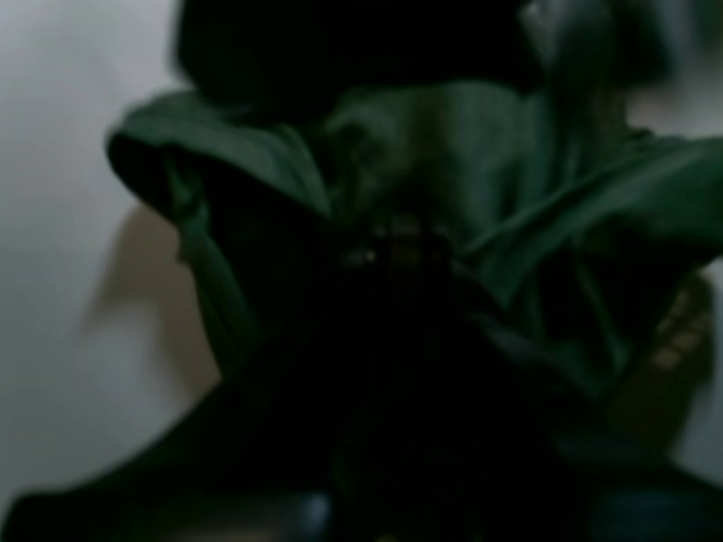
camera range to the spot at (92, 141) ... 194 millimeters.
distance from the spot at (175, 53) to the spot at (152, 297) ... 115 millimeters.
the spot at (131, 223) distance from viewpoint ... 183 millimeters.
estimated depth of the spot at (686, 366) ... 142 millimeters.
